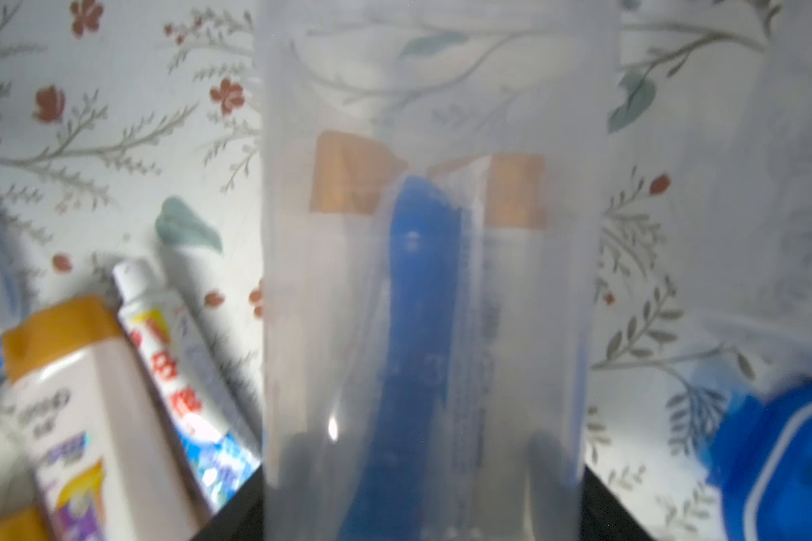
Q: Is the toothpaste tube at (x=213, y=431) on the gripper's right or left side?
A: left
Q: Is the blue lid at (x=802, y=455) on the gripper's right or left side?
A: right
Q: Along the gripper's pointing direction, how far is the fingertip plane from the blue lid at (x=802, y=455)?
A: 13mm
